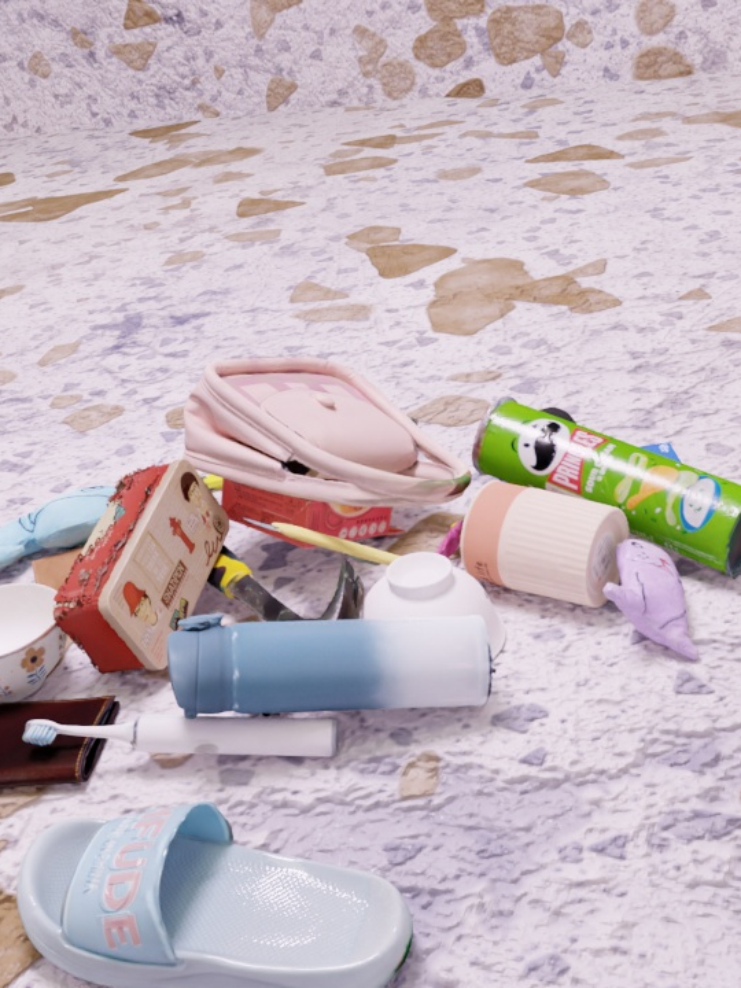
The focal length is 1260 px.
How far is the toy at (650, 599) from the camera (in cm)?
92.8
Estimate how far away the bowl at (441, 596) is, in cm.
95.0
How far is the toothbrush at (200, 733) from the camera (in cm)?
87.0
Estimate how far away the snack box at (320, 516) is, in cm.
110.3
